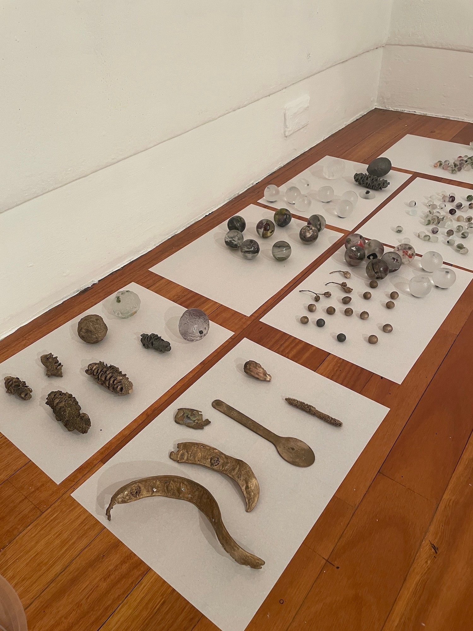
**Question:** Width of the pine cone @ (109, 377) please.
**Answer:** Approx. 0.031 m

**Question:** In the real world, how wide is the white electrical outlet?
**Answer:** Approx. 0.058 m

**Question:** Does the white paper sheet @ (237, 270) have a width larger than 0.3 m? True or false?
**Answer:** False

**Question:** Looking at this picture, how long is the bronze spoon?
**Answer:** Approx. 0.148 m

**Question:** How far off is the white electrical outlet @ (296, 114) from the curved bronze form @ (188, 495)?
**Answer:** Approx. 0.953 m

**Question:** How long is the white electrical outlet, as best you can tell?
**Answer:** Approx. 0.104 m

